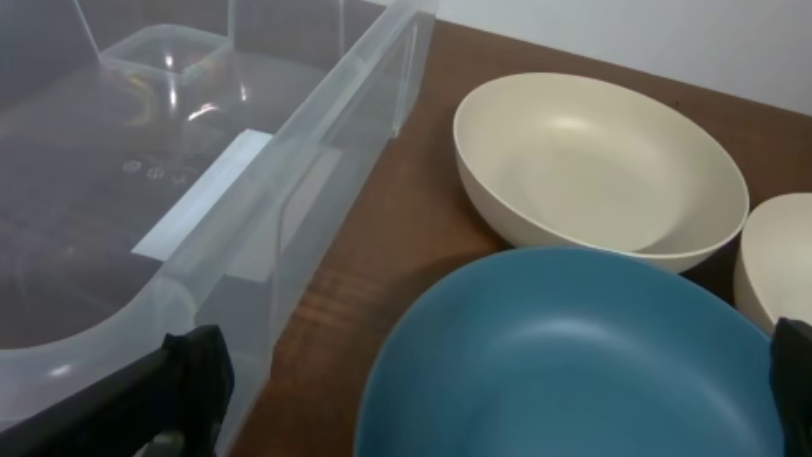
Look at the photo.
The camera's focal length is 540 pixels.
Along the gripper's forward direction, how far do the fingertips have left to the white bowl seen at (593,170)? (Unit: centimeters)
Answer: approximately 31.6 cm
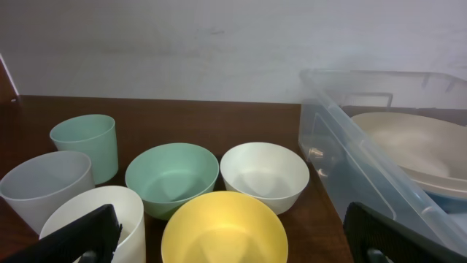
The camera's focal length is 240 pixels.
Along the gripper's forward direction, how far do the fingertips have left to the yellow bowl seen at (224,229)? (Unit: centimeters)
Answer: approximately 13.2 cm
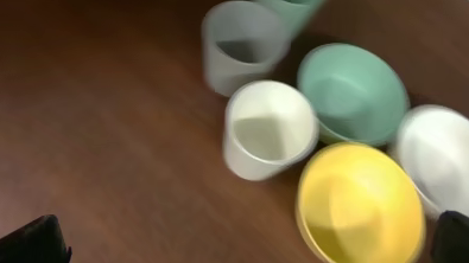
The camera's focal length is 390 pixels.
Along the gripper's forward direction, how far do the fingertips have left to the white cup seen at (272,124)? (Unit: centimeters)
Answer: approximately 26.2 cm
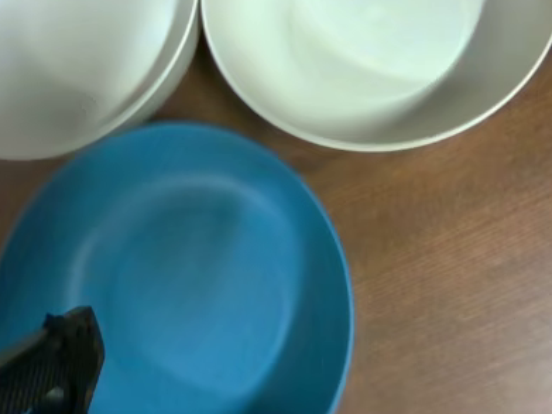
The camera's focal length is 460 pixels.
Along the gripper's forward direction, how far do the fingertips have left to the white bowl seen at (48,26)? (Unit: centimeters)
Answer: approximately 28.0 cm
